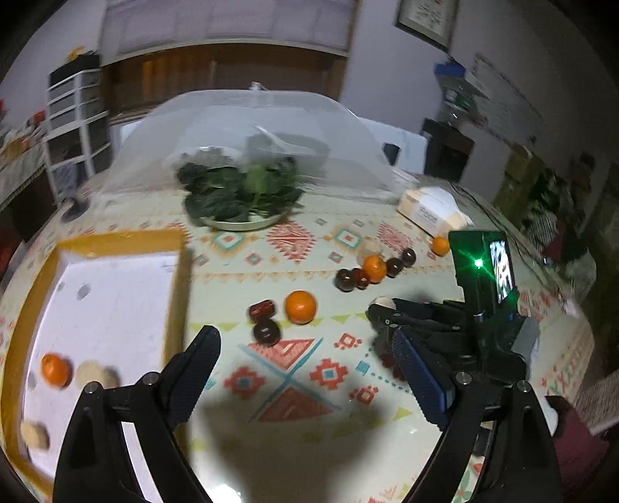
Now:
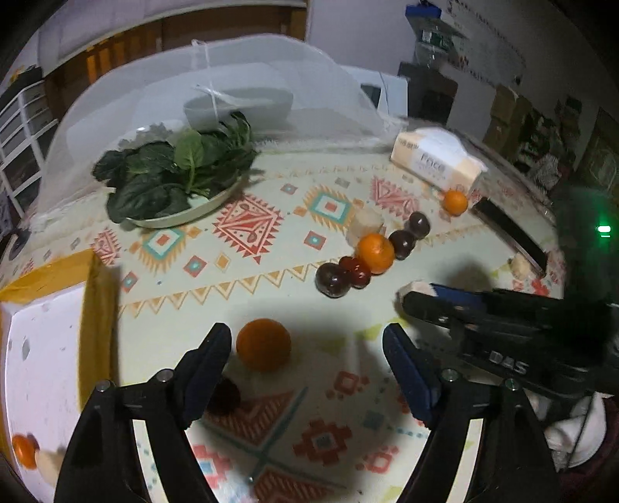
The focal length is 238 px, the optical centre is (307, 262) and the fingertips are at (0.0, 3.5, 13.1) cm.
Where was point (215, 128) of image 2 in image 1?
[273, 166]
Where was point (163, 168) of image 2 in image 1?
[238, 188]
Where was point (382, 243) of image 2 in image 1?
[379, 261]
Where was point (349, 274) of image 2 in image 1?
[355, 279]
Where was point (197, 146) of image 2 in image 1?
[263, 178]
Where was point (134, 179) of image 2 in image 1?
[214, 191]
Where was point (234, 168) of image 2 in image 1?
[285, 200]
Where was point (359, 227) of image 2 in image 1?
[366, 251]
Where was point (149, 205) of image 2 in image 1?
[224, 212]
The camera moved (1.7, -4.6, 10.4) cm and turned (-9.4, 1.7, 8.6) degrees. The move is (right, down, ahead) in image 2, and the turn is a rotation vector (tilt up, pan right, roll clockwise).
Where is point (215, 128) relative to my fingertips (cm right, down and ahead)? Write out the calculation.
Same point in image 1: (273, 166)
Lens distortion: too large to triangulate
Depth by eye ≈ 23.7 cm
Right of the camera ≈ -11.0 cm
Down from the camera ≈ -16.0 cm
From the fingertips = (right, down, depth) − fingertips = (-11.0, -16.0, 23.7) − (0.0, 3.5, 13.1) = (-11.0, -19.5, 10.6) cm
Between the fingers? no
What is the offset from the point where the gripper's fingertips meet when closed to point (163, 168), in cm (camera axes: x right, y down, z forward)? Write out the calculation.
Same point in image 1: (238, 188)
Lens distortion: too large to triangulate
Depth by eye ≈ 19.6 cm
Right of the camera ≈ -14.6 cm
Down from the camera ≈ -9.6 cm
From the fingertips = (right, down, depth) − fingertips = (-14.6, -9.6, 19.6) − (0.0, 3.5, 13.1) = (-14.6, -13.1, 6.5) cm
Between the fingers? no
